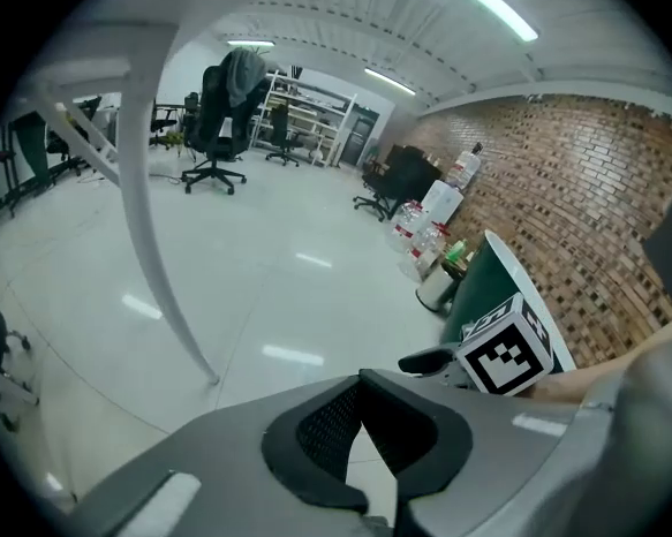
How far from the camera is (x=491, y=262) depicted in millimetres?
587

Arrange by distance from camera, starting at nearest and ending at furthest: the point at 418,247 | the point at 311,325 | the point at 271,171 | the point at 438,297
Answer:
1. the point at 311,325
2. the point at 438,297
3. the point at 418,247
4. the point at 271,171

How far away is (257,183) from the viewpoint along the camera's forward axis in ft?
5.74

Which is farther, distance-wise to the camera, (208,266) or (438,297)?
(438,297)

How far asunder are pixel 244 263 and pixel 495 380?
954 mm

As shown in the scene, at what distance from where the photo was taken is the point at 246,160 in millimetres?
2417

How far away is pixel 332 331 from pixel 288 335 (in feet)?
0.61

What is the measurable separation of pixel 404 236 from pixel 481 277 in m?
0.97

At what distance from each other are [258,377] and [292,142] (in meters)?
3.53

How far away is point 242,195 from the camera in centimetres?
142.0

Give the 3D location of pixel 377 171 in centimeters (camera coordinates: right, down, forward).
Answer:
(54.8, -135.2, 220.0)

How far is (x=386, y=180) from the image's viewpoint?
7.181ft

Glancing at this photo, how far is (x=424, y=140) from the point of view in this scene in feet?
9.37

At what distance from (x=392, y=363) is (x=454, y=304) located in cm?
46.1

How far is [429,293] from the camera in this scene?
1077mm

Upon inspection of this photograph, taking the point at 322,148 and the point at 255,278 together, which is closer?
the point at 255,278

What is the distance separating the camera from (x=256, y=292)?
0.73 metres

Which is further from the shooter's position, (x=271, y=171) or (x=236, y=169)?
(x=271, y=171)

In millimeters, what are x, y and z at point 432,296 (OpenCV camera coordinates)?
(652, 187, 1059)

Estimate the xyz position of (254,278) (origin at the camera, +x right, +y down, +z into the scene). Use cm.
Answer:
(-38.3, 4.3, 78.4)

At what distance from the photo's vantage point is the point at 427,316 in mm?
1013

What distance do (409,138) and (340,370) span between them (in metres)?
5.05

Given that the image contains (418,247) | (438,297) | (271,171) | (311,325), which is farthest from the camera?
(271,171)
